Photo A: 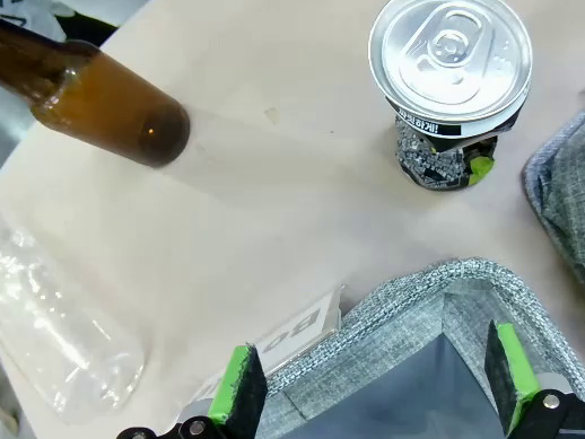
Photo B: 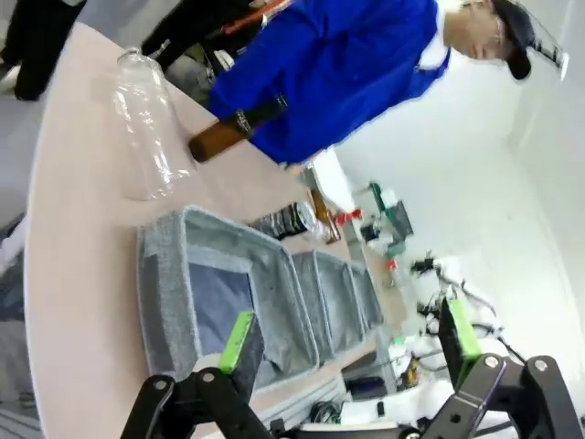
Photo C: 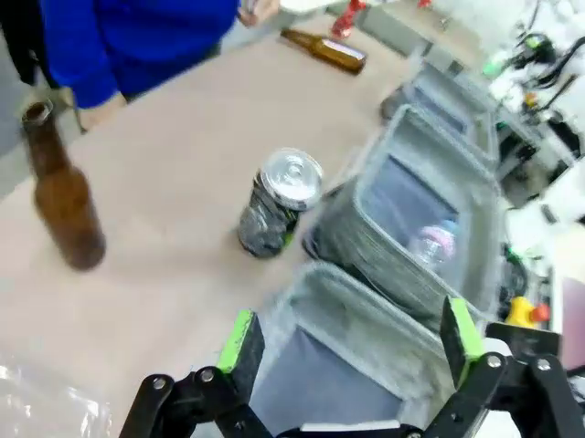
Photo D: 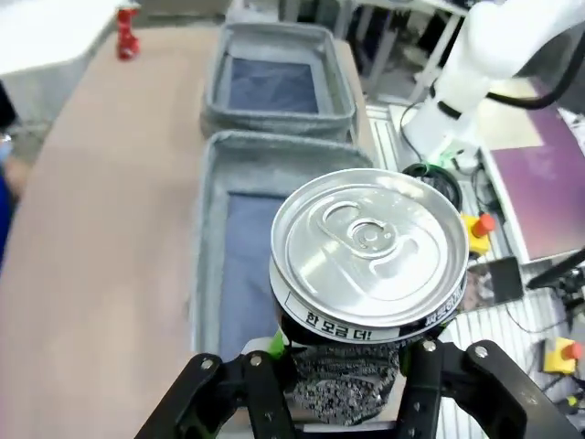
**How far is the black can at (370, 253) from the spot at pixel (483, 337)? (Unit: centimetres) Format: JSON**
{"answer_cm": 61.6}

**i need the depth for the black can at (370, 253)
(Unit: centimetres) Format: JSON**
{"answer_cm": 10.1}

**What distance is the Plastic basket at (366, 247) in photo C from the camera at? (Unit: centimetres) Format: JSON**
{"answer_cm": 33.0}

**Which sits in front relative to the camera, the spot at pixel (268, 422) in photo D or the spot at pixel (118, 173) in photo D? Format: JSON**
{"answer": "spot at pixel (268, 422) in photo D"}

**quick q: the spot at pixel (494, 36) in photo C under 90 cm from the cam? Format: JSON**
{"answer": false}

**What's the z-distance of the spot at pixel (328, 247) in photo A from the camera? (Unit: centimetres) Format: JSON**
{"answer_cm": 25.2}

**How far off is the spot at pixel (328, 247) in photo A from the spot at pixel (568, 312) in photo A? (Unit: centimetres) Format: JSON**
{"answer_cm": 15.6}

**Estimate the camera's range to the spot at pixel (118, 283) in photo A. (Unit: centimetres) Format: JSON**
{"answer_cm": 29.5}

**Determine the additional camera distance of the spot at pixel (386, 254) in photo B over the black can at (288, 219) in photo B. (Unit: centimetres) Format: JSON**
{"answer_cm": 227.6}

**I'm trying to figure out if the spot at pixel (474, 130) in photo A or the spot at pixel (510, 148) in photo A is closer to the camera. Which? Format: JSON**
{"answer": "spot at pixel (474, 130) in photo A"}

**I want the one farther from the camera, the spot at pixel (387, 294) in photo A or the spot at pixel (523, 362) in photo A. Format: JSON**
{"answer": "spot at pixel (387, 294) in photo A"}

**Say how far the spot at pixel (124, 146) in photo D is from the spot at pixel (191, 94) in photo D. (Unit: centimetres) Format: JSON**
{"answer_cm": 16.3}

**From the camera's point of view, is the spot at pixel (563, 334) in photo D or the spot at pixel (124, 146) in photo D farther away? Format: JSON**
{"answer": "spot at pixel (563, 334) in photo D"}

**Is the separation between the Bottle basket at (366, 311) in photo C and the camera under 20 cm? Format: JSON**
{"answer": false}

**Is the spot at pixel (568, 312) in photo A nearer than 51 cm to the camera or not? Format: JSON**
{"answer": true}

